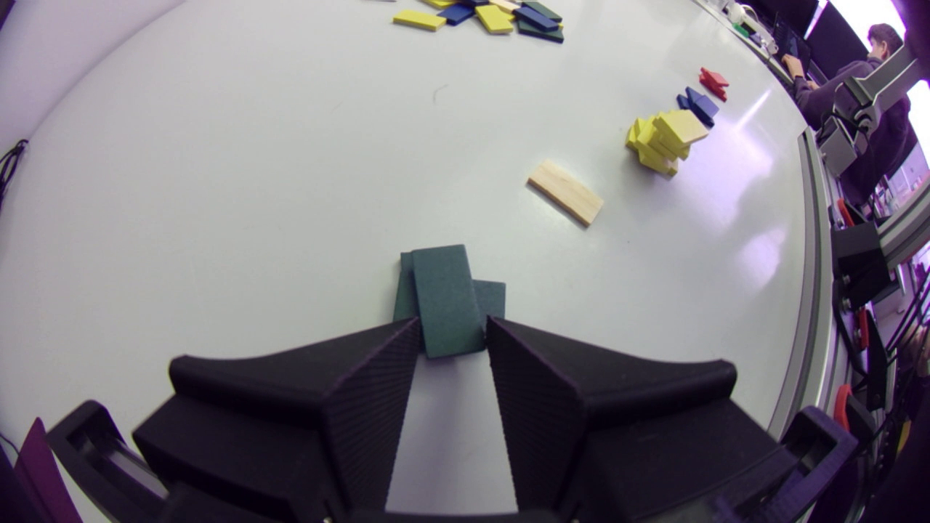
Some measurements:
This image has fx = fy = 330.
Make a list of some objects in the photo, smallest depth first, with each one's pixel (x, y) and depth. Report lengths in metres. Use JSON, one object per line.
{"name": "yellow block", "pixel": [680, 128], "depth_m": 0.150}
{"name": "light wooden block", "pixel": [548, 178], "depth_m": 0.165}
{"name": "yellow block", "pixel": [660, 165], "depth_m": 0.175}
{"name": "yellow block", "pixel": [413, 18], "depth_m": 0.236}
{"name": "yellow block", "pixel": [493, 19], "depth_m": 0.244}
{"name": "blue block", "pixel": [455, 14], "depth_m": 0.246}
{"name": "blue block", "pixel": [529, 15], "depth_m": 0.249}

